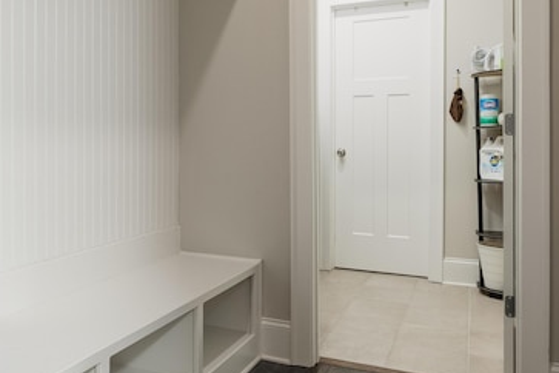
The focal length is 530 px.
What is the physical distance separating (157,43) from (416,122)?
2241 mm

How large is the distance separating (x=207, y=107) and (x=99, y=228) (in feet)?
2.65

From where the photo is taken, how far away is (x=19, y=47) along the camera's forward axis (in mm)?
1610

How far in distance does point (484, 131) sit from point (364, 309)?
1.48m

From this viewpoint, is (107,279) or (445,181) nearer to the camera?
(107,279)

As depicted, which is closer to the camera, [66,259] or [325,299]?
[66,259]

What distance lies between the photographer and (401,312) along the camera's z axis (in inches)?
128

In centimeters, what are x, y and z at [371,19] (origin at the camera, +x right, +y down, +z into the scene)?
(68, -126, 402)

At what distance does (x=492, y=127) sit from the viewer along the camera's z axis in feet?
12.0

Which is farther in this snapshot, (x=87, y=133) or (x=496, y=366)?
(x=496, y=366)

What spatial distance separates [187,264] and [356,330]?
1028 millimetres

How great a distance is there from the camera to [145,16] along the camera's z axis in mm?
2283

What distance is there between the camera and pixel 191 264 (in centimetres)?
240

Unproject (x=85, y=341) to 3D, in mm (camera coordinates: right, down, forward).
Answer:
(-543, 431, 1460)

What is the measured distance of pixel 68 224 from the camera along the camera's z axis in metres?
1.88

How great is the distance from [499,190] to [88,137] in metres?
2.88

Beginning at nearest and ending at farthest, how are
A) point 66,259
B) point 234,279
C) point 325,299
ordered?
point 66,259 < point 234,279 < point 325,299

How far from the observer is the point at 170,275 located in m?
2.20

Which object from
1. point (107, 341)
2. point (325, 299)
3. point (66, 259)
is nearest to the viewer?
point (107, 341)

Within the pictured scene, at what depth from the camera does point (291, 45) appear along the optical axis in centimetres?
232

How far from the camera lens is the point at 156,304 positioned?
5.92ft

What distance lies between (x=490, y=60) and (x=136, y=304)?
112 inches

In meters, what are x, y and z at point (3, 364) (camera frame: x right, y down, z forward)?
(-0.69, 0.45, 1.29)
